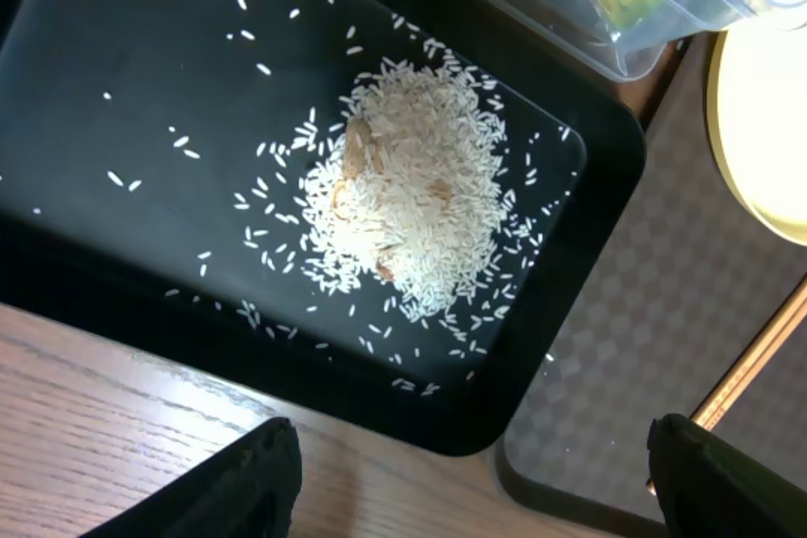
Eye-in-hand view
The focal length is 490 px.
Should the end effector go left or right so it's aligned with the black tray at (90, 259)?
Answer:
left
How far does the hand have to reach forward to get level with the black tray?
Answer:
122 mm
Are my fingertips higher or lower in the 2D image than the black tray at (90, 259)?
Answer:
lower
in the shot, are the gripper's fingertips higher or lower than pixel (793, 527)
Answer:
higher
